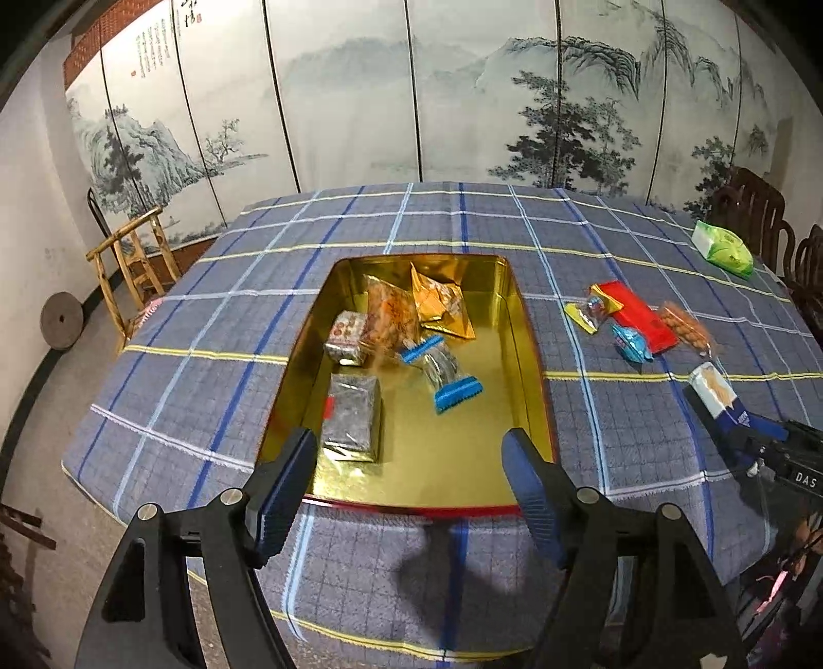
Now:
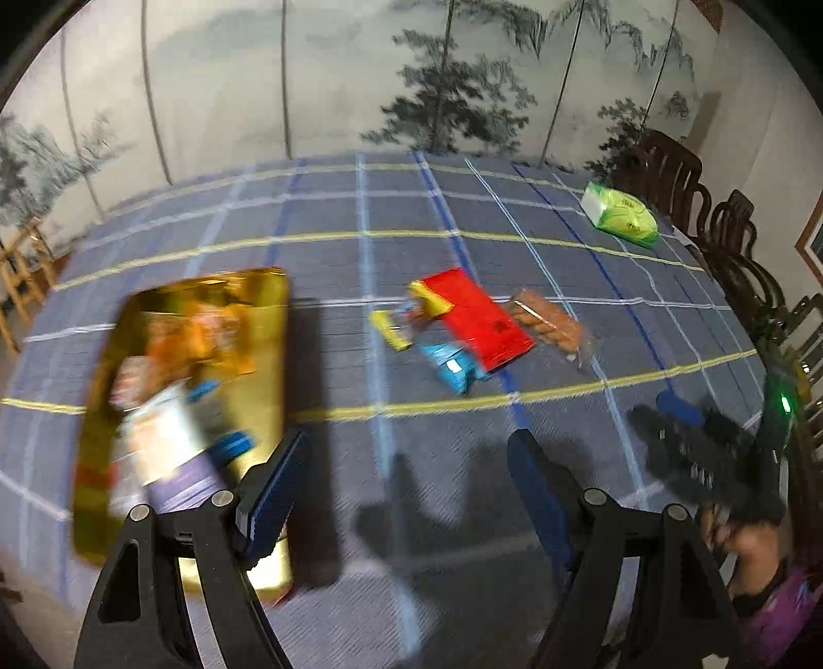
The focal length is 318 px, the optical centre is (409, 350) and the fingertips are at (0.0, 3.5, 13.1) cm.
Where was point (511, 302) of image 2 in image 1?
[660, 309]
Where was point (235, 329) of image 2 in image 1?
[460, 300]
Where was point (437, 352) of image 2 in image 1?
[619, 337]
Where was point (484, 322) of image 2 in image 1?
[645, 320]
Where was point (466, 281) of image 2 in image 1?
[627, 290]
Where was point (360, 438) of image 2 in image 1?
[572, 393]
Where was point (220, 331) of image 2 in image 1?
[449, 298]
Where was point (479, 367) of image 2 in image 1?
[647, 351]
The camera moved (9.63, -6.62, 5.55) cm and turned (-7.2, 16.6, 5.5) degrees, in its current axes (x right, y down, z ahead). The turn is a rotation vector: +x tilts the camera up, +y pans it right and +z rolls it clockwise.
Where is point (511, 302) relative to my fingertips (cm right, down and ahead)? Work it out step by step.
In image 1: (660, 309)
Lens distortion: too large to triangulate
Depth ≈ 28.4 cm
Right of the camera ≈ 9.5 cm
Down from the camera ≈ -4.5 cm
Offset = (right, down, depth) - fingertips = (9.5, -4.5, 28.4) - (0.0, 3.5, 13.1) = (9.5, -8.0, 15.3) cm
Between the fingers? no
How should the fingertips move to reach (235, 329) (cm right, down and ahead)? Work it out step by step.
In image 1: (460, 300)
Lens distortion: too large to triangulate
Depth ≈ 22.6 cm
Right of the camera ≈ -13.9 cm
Down from the camera ≈ -1.7 cm
Offset = (right, down, depth) - fingertips = (-13.9, -1.7, 22.6) - (0.0, 3.5, 13.1) = (-13.9, -5.2, 9.5) cm
Between the fingers? no
